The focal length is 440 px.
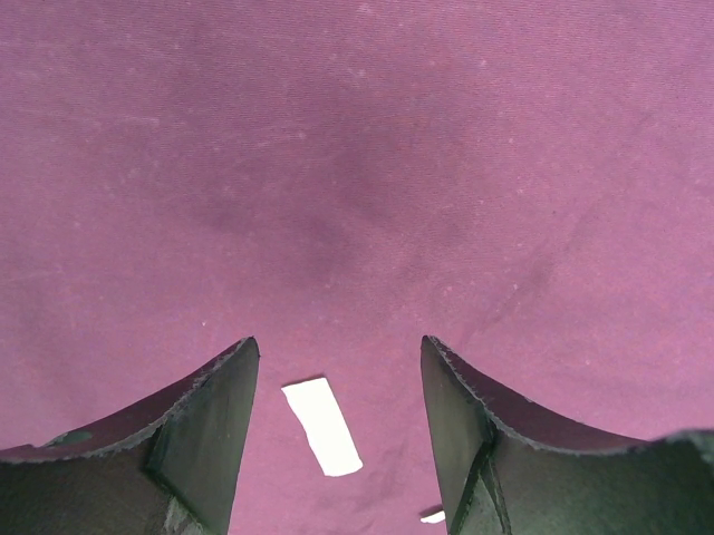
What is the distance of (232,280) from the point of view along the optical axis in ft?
0.638

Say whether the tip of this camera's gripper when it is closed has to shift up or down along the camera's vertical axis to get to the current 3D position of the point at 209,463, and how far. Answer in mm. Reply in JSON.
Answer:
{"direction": "down", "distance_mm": 19}

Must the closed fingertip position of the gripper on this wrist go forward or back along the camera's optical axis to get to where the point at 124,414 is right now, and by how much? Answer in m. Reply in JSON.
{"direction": "back", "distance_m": 0.063}

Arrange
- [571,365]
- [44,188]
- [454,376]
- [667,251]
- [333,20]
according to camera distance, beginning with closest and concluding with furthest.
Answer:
[454,376] < [333,20] < [44,188] < [667,251] < [571,365]

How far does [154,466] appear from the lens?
0.235ft

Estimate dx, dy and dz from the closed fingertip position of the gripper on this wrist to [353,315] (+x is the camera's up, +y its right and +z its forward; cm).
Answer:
(0.3, 0.3, 5.7)

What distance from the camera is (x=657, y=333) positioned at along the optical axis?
0.710 ft

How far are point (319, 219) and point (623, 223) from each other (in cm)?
13.3

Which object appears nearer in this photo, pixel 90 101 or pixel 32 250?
pixel 90 101

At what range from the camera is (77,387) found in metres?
0.214

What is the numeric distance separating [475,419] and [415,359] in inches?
5.31

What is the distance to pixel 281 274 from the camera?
0.638 feet

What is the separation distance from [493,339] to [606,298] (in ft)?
0.185

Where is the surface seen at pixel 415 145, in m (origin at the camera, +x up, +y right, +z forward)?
(0.050, 0.020, 0.173)

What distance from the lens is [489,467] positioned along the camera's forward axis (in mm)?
76

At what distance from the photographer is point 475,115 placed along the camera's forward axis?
0.554 feet

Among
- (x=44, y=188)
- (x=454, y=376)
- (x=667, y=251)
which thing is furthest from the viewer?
(x=667, y=251)

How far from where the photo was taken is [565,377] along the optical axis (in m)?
0.225

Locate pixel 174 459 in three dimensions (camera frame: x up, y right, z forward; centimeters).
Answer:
(-3.5, -3.5, 8.0)

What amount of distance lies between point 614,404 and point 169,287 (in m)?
0.237

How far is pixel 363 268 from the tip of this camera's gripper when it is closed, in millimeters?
54

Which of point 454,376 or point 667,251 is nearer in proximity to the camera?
point 454,376

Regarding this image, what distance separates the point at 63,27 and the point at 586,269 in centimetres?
23.0

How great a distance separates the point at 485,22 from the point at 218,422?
157 millimetres

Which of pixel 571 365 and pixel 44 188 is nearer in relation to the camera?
pixel 44 188

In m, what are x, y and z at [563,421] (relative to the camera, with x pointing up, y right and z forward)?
(-0.028, 0.037, 0.079)

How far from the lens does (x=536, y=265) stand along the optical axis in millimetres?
198
